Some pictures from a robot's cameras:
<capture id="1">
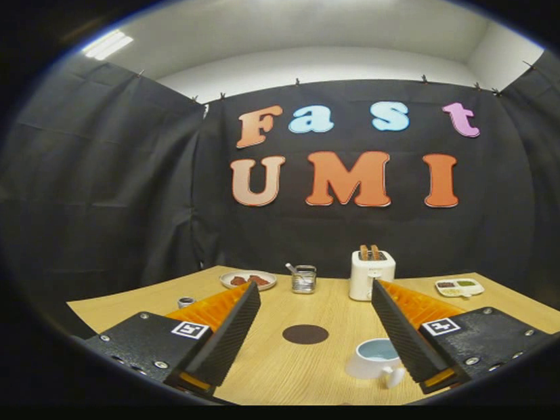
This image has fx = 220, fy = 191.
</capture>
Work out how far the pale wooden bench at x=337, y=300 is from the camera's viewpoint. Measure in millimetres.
approximately 633 mm
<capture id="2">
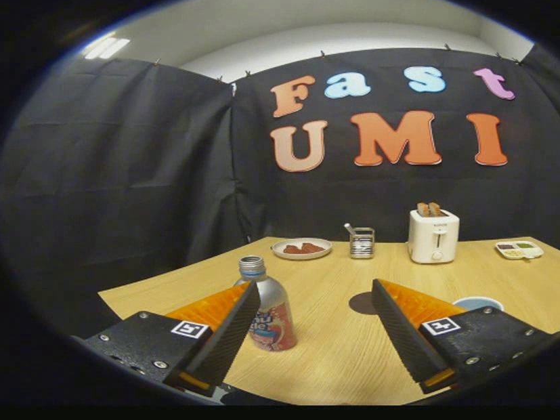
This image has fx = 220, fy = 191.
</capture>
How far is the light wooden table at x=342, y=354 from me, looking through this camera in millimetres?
approximately 242 mm
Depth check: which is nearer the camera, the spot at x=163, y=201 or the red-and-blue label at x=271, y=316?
the red-and-blue label at x=271, y=316
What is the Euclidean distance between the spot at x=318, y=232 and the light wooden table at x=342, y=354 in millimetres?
approximately 848 mm
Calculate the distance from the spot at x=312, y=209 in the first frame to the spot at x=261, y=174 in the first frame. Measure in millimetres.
approximately 345 mm
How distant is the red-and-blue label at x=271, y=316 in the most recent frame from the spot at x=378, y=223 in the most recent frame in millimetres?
approximately 786 mm
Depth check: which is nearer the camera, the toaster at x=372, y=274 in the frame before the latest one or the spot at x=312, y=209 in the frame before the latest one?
the toaster at x=372, y=274 in the frame before the latest one
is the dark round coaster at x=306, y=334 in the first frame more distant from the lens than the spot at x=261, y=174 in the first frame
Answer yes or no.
no
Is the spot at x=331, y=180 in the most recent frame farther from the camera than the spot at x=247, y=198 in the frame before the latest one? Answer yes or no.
no
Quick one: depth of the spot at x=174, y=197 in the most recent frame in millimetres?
approximately 1103 mm
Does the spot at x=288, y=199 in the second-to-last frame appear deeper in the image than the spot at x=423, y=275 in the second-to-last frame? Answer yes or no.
yes
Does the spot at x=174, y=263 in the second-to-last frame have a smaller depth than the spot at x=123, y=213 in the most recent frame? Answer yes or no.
no
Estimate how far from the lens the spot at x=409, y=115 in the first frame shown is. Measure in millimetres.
approximately 828 mm
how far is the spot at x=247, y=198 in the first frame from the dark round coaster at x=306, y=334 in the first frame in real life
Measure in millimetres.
approximately 852 mm
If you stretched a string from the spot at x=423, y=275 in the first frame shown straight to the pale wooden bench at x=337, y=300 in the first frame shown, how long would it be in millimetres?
approximately 466 mm
